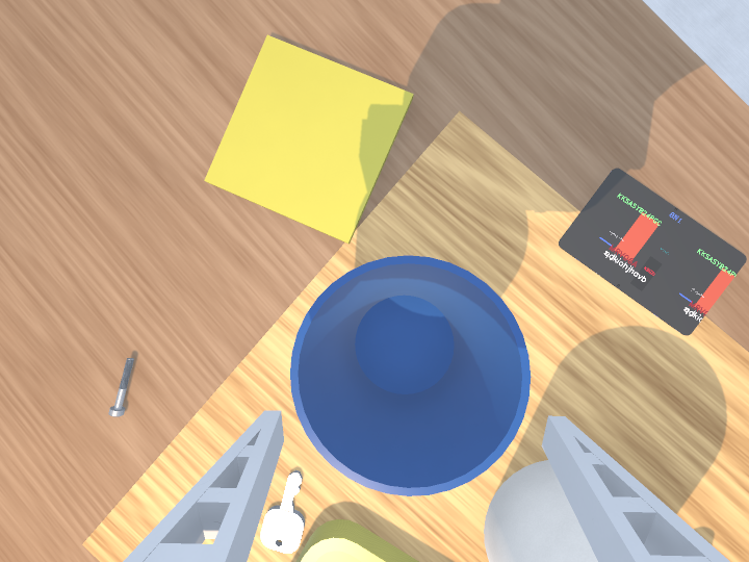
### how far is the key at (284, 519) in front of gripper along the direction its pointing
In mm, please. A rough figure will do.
64

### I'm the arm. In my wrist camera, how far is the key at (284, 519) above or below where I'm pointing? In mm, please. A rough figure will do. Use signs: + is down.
126

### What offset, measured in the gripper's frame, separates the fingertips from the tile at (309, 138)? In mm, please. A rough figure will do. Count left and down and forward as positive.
[51, -74, 145]

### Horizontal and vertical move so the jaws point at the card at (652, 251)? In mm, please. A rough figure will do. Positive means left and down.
[-139, -17]

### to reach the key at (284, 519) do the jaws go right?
no

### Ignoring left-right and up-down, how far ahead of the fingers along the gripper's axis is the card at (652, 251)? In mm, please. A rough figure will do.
118

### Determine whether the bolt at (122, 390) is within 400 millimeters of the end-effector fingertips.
yes

